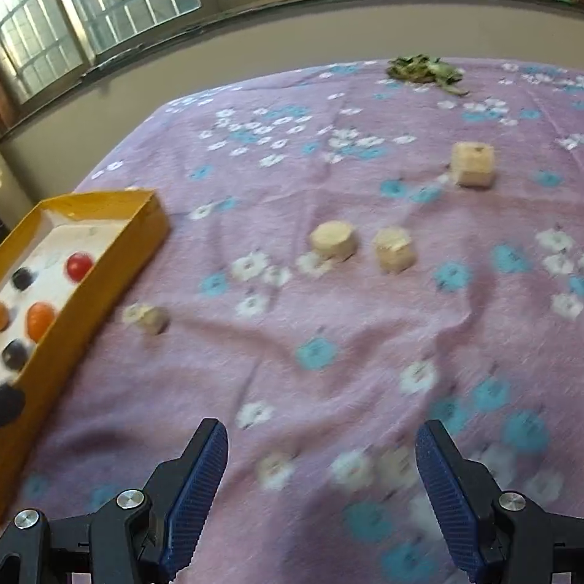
Operator: Does the pale chunks measure wider than 1 cm? Write 1 for yes and 0 for no.
Robot: 1
Operator: In the image, should the pale chunks move up or down to reach the purple cloth at pixel (444, 348)?
Robot: down
Operator: Does the purple cloth at pixel (444, 348) have to shift right or left so it's in the horizontal middle of the photo?
Robot: left
